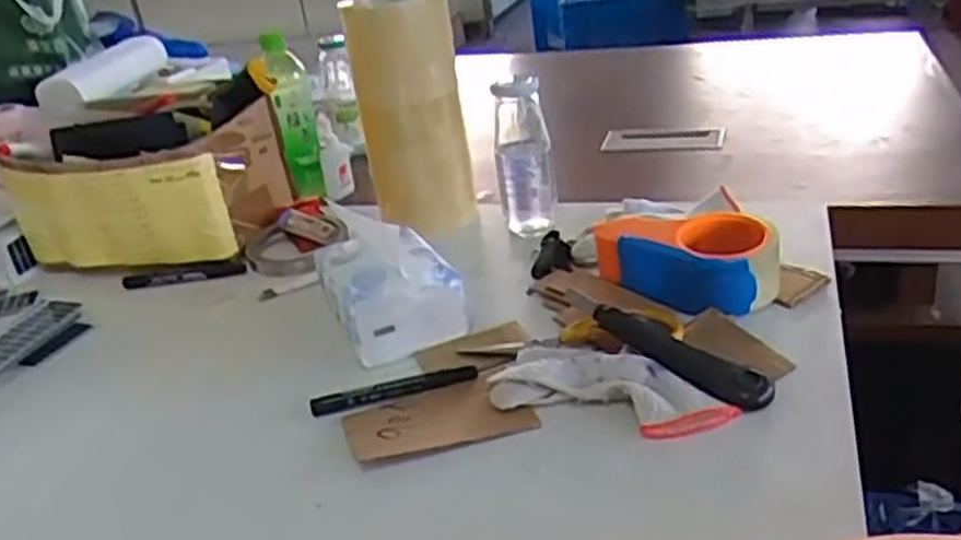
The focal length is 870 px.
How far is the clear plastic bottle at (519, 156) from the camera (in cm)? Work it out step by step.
Edge pixels: (515, 74), (531, 237)
Physical size ≈ 17.4 cm
Size in the image = √((531 - 515)² + (237 - 74)²) = 164 px
Depth = focal length × physical size / size in the image = 870 × 17.4 / 164 = 92.3 cm
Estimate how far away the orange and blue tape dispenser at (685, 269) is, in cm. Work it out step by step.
Edge pixels: (598, 264), (780, 264)
Physical size ≈ 16.1 cm
Size in the image = 780 - 598 = 182 px
Depth = focal length × physical size / size in the image = 870 × 16.1 / 182 = 77.0 cm
